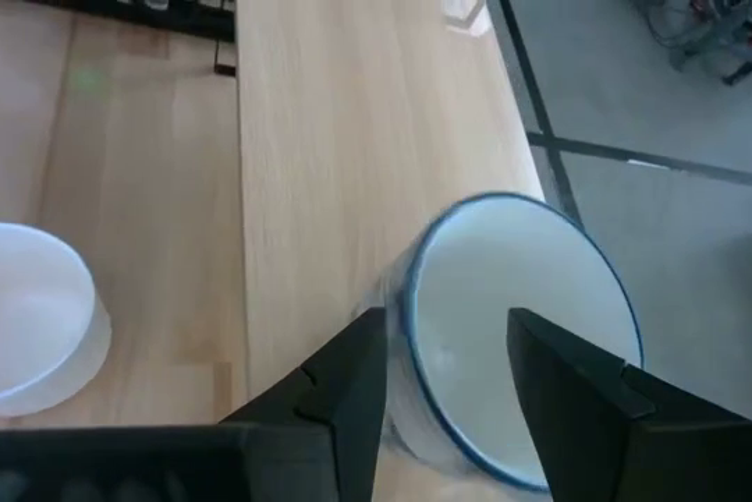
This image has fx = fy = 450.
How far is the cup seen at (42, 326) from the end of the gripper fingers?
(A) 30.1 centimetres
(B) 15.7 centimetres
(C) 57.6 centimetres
A
